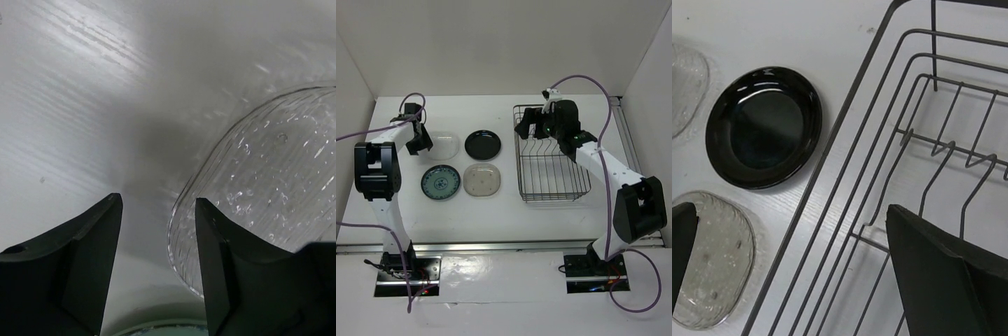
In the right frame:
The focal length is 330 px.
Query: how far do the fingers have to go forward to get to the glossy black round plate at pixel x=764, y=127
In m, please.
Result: 0.212 m
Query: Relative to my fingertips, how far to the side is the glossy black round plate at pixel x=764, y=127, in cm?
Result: Left by 4.1 cm
